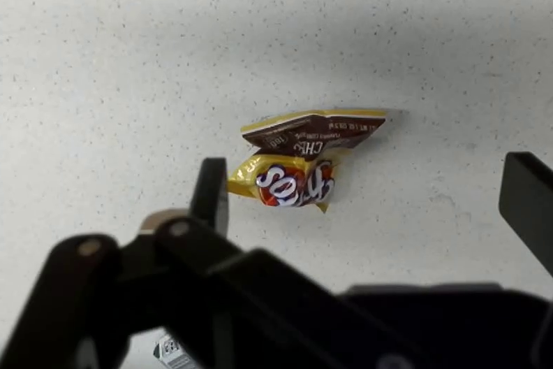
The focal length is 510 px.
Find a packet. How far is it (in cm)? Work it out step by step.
Location: (306, 139)
Endpoints: (299, 205), (311, 111)
Span in pixels = √((311 − 299)² + (205 − 111)²) = 95 px
Actual span ≈ 8.4 cm
Depth = focal length × actual span / span in pixels = 510 × 8.4 / 95 = 45.1 cm
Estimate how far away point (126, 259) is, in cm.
11.3
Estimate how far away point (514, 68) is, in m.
0.449
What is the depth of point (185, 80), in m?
0.463
